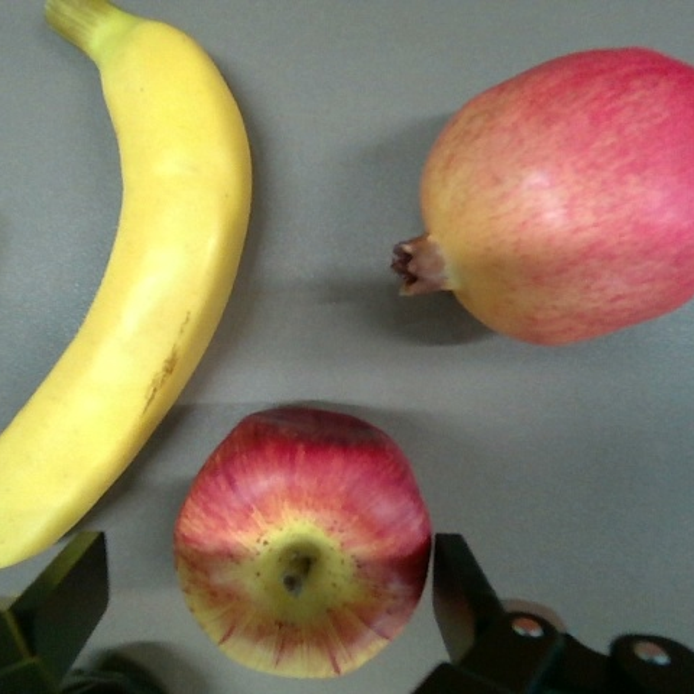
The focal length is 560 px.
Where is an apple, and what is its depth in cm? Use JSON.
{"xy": [302, 560], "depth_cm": 13.7}
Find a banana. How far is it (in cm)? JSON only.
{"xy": [133, 275], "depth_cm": 15.9}
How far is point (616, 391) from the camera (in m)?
0.191
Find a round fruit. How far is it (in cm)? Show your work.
Location: (590, 197)
Opposite edges: (531, 342), (637, 48)
Span in pixels = sqrt((637 - 531)^2 + (342 - 48)^2) = 313 px
Real span: about 7.0 cm
Distance from the camera = focal length * real span / span in pixels = 560 * 7.0 / 313 = 12.5 cm
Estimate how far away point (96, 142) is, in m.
0.193
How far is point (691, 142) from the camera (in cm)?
11.7
